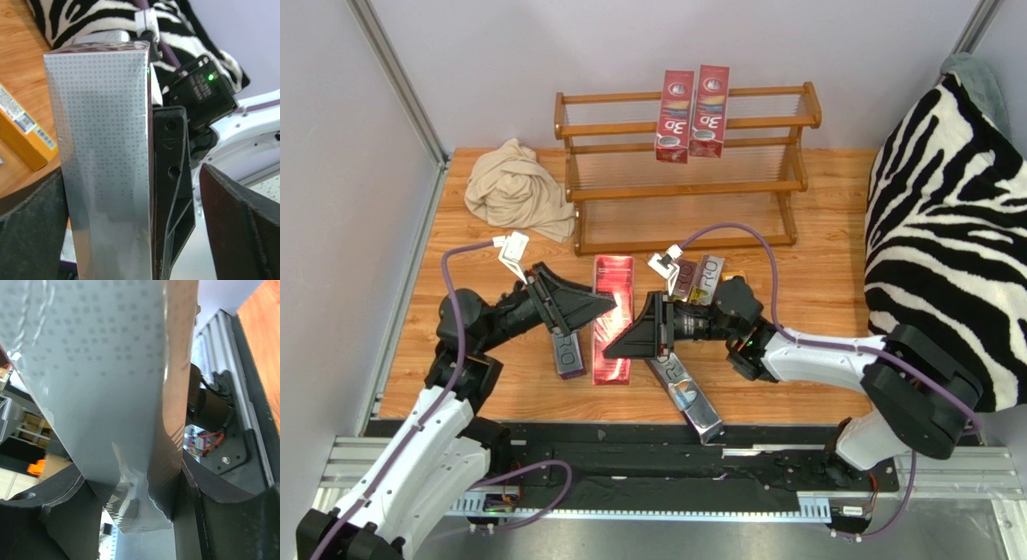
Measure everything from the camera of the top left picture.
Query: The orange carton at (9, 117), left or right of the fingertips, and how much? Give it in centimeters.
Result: With respect to the gripper tips, the lateral displacement of the orange carton at (9, 117) is 20cm left.
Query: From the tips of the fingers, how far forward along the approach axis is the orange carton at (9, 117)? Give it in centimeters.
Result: The remaining forward travel before the fingers are even with the orange carton at (9, 117) is 21cm.
